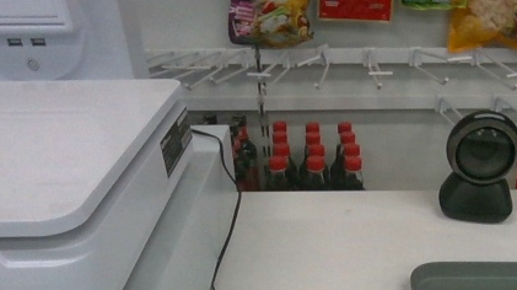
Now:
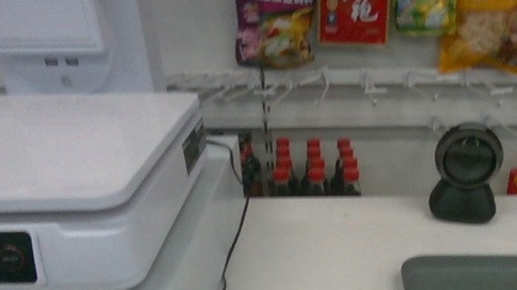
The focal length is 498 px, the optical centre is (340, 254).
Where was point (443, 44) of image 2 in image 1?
[453, 20]
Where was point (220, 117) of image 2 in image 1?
[212, 99]
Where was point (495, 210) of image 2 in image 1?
[511, 207]
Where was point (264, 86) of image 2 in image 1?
[260, 66]
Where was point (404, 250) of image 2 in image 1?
[413, 253]
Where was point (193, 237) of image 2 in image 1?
[174, 252]
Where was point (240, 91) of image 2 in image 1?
[233, 71]
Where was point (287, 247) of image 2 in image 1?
[284, 250]
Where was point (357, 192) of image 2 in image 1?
[360, 182]
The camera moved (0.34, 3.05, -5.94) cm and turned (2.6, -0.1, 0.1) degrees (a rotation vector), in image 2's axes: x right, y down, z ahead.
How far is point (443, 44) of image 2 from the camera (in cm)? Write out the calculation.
Match in image 1: (453, 20)
Lens distortion: small
Without the rotation = (453, 20) rotated by (-2.6, 0.1, -0.1) degrees = (451, 47)
Disparity in x = 451 − 443 = 8 px, too small to triangulate
Depth ≈ 106.6 cm
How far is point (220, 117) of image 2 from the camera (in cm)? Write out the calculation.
Match in image 1: (212, 99)
Lens distortion: small
Without the rotation = (212, 99) rotated by (-2.6, 0.1, -0.1) degrees = (214, 124)
Disparity in y = 124 − 117 = 7 px, too small to triangulate
Depth ≈ 113.1 cm
